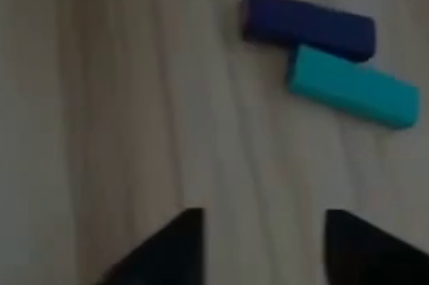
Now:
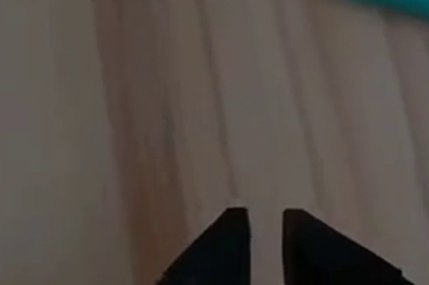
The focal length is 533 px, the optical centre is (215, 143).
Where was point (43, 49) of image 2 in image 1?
[9, 141]
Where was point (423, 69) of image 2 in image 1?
[372, 167]
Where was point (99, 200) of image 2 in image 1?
out of view
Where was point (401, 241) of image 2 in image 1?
out of view
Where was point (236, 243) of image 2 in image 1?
on the gripper
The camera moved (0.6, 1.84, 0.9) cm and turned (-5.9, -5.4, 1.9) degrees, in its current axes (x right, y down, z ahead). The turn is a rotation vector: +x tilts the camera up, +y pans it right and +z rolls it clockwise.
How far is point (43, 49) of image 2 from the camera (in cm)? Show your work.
Same point in image 1: (9, 141)
Lens distortion: small
With the camera's turn undone = (9, 141) rotated by (5.9, 5.4, -1.9) degrees = (63, 93)
Disparity in y = 93 - 49 = 44 px
Pixels from centre = 93 - 143 = -50 px
Depth = (focal length * move down - pixels from centre * move ahead) / disparity = (533 * 1.84 - (-50) * 0.9) / 44 = (980.72 - (-45)) / 44 = 1025.72 / 44 = 23.3 cm
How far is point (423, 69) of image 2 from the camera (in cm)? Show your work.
Same point in image 1: (372, 167)
Lens distortion: small
With the camera's turn undone = (372, 167) rotated by (5.9, 5.4, -1.9) degrees = (428, 106)
Disparity in y = 106 - 69 = 37 px
Pixels from centre = 106 - 143 = -37 px
Depth = (focal length * move down - pixels from centre * move ahead) / disparity = (533 * 1.84 - (-37) * 0.9) / 37 = (980.72 - (-33.3)) / 37 = 1014.02 / 37 = 27.4 cm
